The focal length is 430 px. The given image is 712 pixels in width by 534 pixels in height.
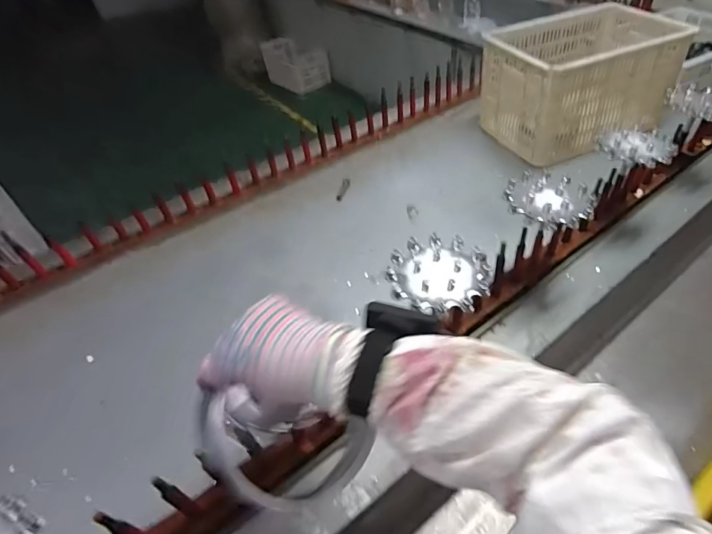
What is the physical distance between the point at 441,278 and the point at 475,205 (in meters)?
0.444

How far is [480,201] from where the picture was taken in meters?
0.996

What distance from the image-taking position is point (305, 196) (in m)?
1.092

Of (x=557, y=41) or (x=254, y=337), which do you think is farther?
(x=557, y=41)

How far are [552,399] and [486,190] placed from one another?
0.806 metres

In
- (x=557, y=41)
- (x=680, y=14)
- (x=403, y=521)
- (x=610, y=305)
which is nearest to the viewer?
(x=403, y=521)

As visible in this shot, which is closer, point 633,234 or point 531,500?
point 531,500

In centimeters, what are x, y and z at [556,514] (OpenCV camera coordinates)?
(11.5, 14.1, 24.1)

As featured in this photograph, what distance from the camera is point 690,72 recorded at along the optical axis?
1.180 metres

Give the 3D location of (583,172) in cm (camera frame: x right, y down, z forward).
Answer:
(57.4, -23.7, 102.2)

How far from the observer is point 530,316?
0.767 m

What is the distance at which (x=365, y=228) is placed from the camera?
98.6cm

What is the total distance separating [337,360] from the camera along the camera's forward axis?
34.9 cm

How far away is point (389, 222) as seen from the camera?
0.994m

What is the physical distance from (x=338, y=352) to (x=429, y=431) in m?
0.092

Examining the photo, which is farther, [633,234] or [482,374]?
[633,234]

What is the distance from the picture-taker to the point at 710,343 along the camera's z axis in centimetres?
89.9

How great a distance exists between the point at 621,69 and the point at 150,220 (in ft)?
3.863

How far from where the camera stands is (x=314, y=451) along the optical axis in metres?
0.641

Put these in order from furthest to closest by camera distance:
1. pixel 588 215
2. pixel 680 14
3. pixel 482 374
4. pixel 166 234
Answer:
pixel 680 14 > pixel 166 234 > pixel 588 215 > pixel 482 374

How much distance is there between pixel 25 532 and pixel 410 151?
41.14 inches

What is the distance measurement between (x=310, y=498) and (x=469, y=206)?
2.237 feet

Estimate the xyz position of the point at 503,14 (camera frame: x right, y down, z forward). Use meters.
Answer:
(0.829, -1.416, 2.292)
